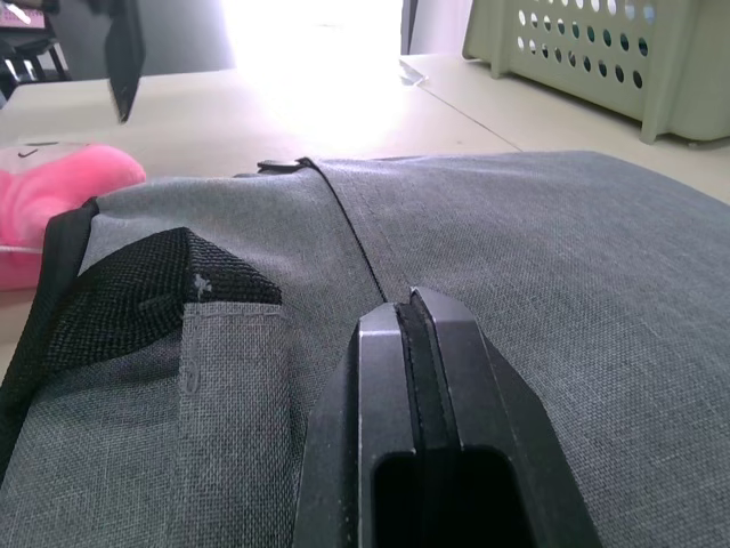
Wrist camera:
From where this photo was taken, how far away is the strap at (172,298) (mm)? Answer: 107mm
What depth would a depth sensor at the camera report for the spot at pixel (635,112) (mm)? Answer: 350mm
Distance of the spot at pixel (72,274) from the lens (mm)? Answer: 130mm
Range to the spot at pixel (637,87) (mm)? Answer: 352mm
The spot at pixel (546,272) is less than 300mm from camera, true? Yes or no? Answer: yes
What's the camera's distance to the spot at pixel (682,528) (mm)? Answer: 77mm
